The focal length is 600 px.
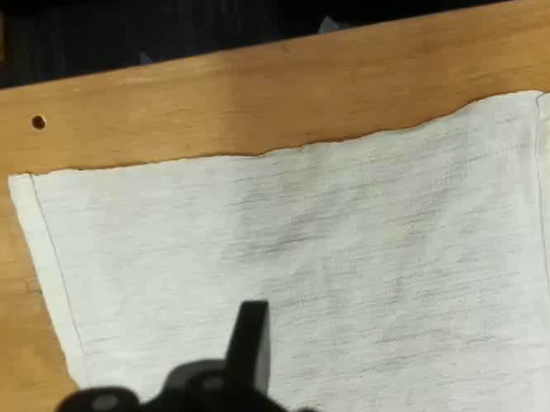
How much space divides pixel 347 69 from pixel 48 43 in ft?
3.23

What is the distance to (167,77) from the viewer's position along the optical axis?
43.0 centimetres

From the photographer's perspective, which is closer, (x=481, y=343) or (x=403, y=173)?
(x=403, y=173)

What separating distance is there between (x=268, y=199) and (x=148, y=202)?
86mm

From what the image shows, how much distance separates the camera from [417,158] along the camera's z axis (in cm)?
44.8

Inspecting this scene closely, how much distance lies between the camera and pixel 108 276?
45.3 centimetres

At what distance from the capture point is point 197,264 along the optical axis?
45.5 cm

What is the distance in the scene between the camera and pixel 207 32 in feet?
4.16

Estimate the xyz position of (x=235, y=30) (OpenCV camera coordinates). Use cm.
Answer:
(-7.8, -35.8, 126.9)

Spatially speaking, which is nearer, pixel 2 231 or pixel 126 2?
pixel 2 231

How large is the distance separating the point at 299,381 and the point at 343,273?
96 mm

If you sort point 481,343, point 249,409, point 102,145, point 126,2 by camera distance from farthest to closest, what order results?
1. point 126,2
2. point 481,343
3. point 102,145
4. point 249,409

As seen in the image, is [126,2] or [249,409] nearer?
[249,409]

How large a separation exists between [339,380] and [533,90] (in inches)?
10.64

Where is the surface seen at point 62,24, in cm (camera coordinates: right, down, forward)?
(-41.4, -35.6, 124.6)

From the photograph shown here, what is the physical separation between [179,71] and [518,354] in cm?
34.9

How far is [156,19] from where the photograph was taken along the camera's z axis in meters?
1.26

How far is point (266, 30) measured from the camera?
1267 mm

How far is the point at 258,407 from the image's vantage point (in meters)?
0.10

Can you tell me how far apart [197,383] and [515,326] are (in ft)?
1.40

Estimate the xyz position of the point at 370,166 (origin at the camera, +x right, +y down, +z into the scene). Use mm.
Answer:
(72, -29, 448)

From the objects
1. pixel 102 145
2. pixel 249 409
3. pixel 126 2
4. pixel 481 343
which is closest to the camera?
pixel 249 409

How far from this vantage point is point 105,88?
1.409 feet
